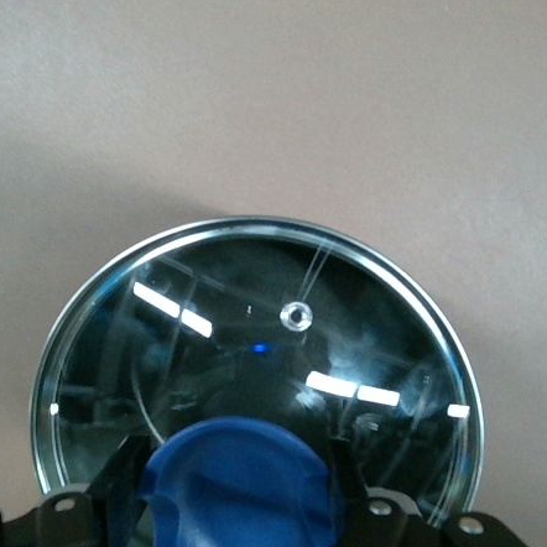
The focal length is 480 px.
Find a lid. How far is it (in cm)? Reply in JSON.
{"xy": [270, 319], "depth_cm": 17.7}
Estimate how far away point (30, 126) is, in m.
0.253
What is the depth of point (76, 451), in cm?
18.2
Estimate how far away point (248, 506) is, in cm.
13.6
